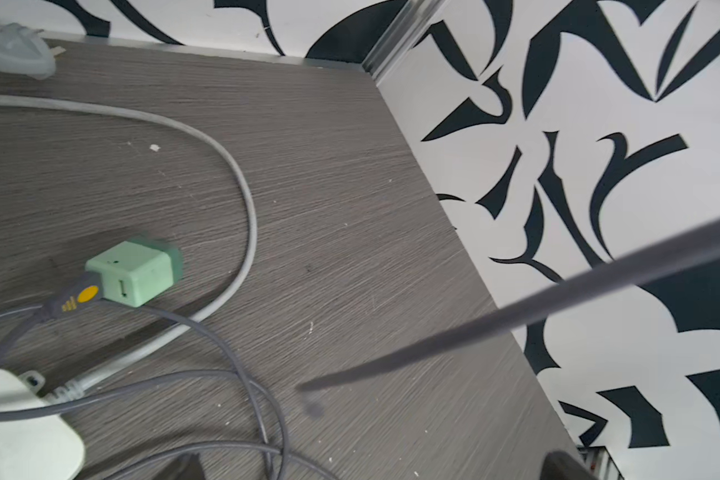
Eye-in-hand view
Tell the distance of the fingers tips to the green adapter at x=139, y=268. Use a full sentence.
Measured at the fingertips, my distance to the green adapter at x=139, y=268 is 217 millimeters.
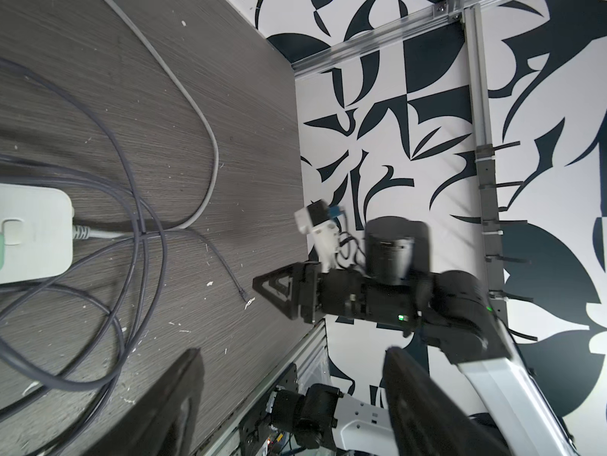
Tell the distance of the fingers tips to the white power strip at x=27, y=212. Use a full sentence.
Measured at the fingertips, my distance to the white power strip at x=27, y=212 is 250 millimeters.
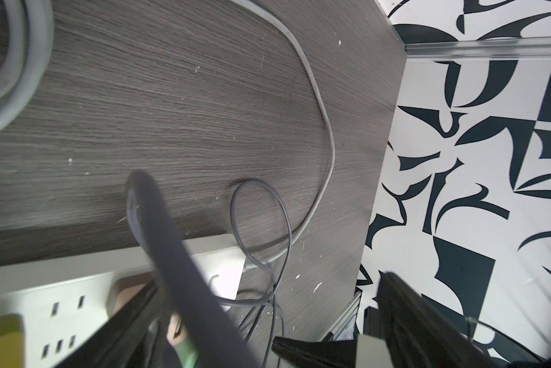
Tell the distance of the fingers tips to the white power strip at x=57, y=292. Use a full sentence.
Measured at the fingertips, my distance to the white power strip at x=57, y=292 is 136 millimeters.
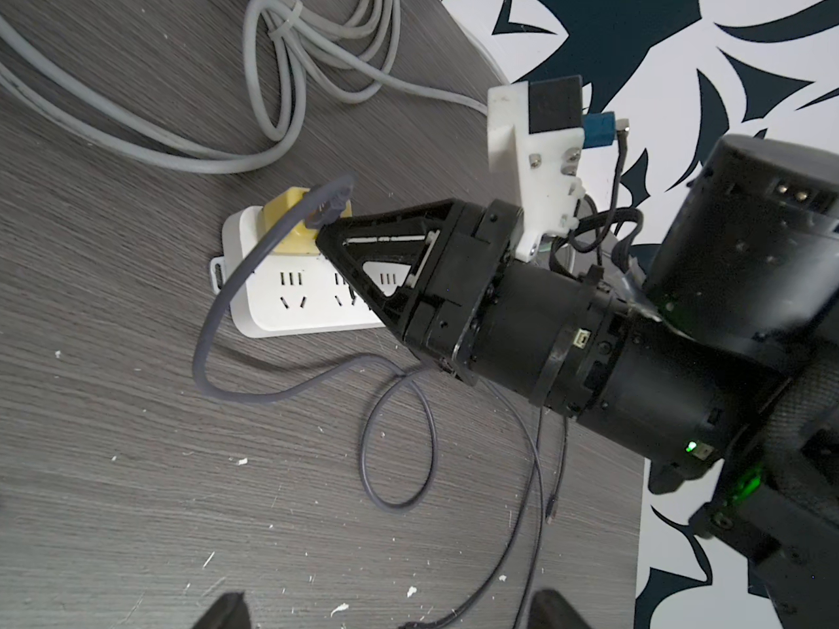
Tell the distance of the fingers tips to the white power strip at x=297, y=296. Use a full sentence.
Measured at the fingertips, my distance to the white power strip at x=297, y=296 is 215 millimeters.
